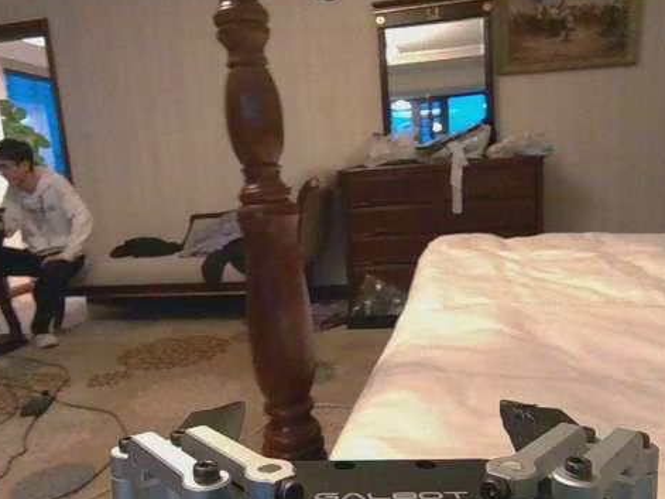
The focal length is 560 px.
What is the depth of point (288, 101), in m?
3.799
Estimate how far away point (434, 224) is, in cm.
329.1
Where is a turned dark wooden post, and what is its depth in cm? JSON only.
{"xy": [280, 325], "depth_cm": 80.5}
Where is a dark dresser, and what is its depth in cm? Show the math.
Position in the image: (396, 202)
Edge pixels: (347, 232), (541, 214)
Span in pixels = √((541 - 347)² + (232 - 214)²) = 195 px
Real span ≈ 113.3 cm
Distance = focal length × real span / span in pixels = 560 × 113.3 / 195 = 325.4 cm
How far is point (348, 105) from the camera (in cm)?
373.9
